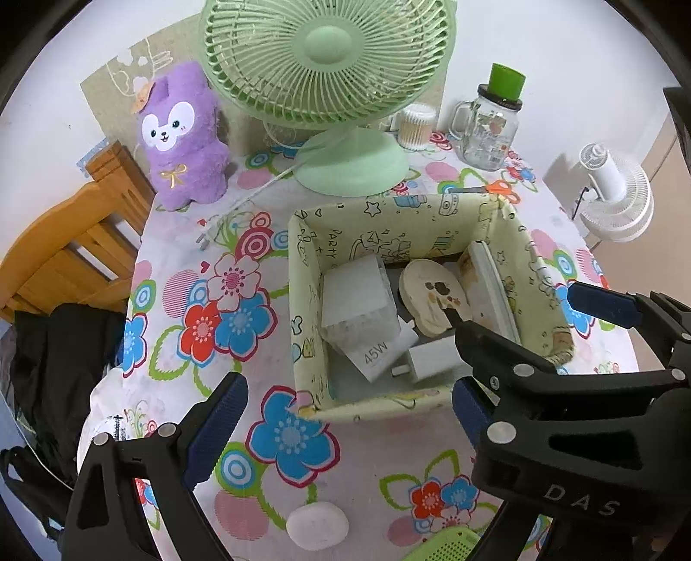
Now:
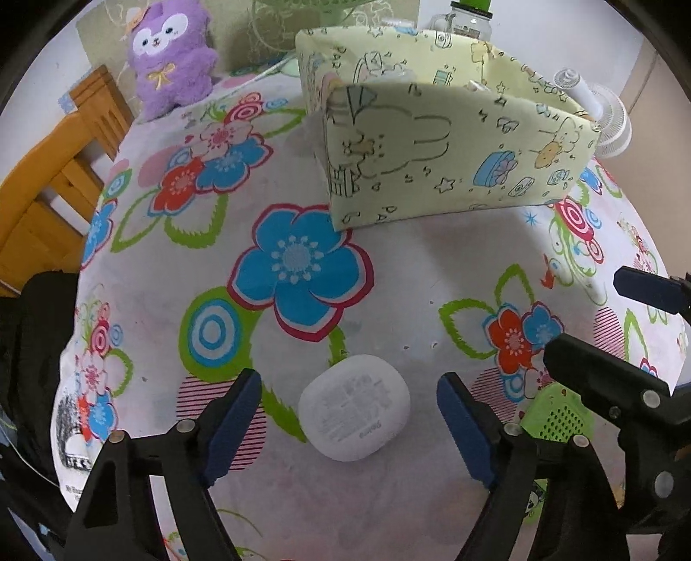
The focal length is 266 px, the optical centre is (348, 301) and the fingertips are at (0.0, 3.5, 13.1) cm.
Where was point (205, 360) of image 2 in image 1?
[233, 483]
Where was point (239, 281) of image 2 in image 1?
[253, 443]
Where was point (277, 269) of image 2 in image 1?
[278, 440]
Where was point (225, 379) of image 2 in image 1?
[245, 495]
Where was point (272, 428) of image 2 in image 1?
[272, 525]
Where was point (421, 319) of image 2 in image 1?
[366, 485]
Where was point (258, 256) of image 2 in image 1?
[265, 429]
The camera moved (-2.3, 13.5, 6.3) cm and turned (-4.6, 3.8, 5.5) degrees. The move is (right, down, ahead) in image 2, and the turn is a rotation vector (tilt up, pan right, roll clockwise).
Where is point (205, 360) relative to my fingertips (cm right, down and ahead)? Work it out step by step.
In image 1: (233, 483)
Lens distortion: too large to triangulate
Depth ≈ 13.6 cm
Right of the camera ≈ -8.3 cm
Down from the camera ≈ 3.5 cm
From the fingertips = (right, down, depth) − fingertips = (-8.3, 3.5, 13.6) − (0.0, 3.5, 13.1) = (-8.3, 0.0, 0.5) cm
Between the fingers? no
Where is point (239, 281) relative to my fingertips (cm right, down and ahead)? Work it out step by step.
In image 1: (253, 443)
Lens distortion: too large to triangulate
Depth ≈ 15.2 cm
Right of the camera ≈ -6.6 cm
Down from the camera ≈ -1.2 cm
From the fingertips = (right, down, depth) − fingertips = (-6.6, -1.2, 15.2) − (0.0, 3.5, 13.1) = (-6.6, -4.7, 2.1) cm
Between the fingers? no
